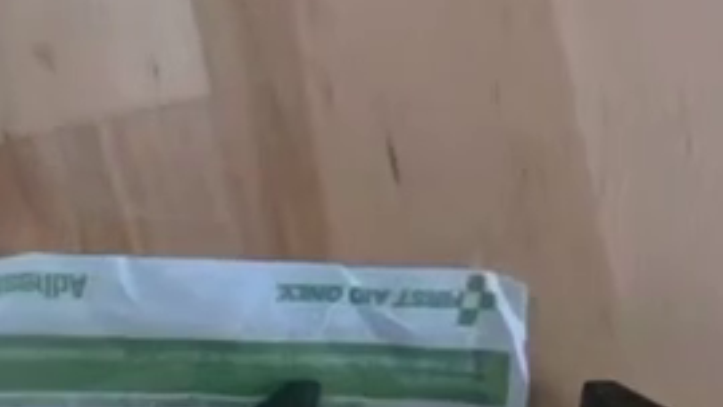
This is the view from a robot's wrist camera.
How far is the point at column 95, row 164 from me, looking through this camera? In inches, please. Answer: 4.2 inches
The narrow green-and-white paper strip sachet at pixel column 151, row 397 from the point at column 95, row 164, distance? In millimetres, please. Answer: 29 millimetres
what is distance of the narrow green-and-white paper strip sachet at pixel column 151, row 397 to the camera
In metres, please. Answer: 0.106 metres
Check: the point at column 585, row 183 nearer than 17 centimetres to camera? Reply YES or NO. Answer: YES
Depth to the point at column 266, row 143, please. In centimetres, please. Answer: 10.7 centimetres
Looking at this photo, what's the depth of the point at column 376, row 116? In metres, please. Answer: 0.108 metres
